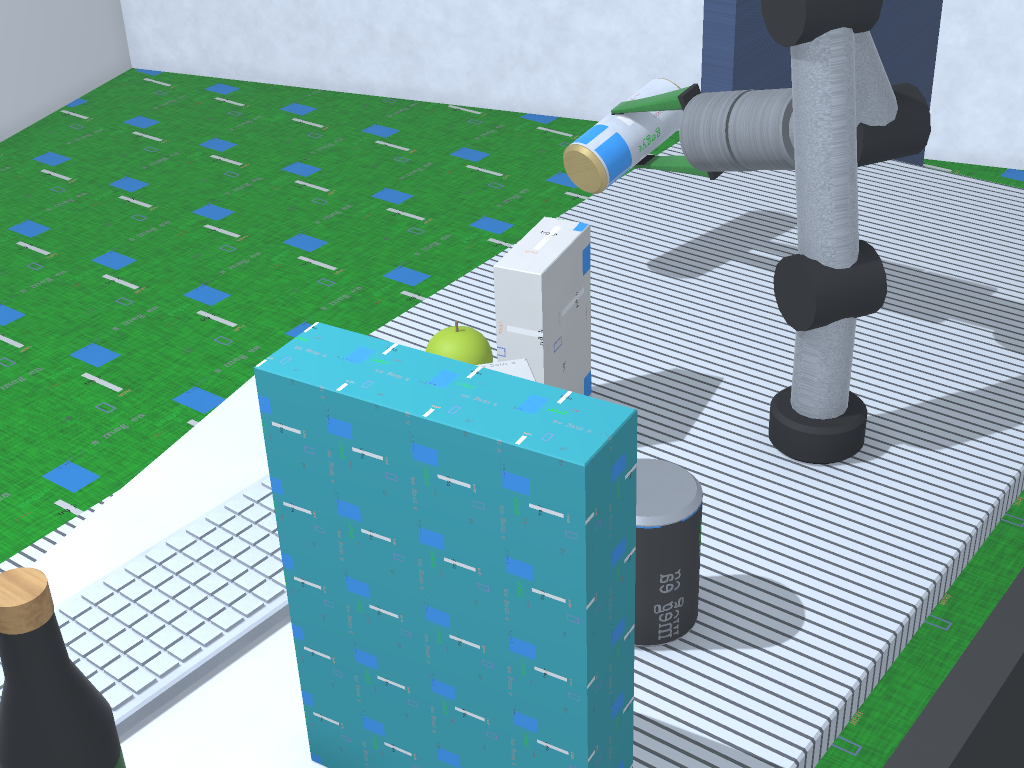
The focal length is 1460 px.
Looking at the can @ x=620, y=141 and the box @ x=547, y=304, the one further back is the can.
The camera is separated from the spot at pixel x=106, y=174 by 386.8 cm.
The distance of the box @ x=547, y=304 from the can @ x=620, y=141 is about 29.5 cm.
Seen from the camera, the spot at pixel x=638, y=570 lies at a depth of 95.7 cm.
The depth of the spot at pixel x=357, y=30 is 421.5 cm.
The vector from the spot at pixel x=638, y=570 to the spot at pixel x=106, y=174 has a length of 320.4 cm.
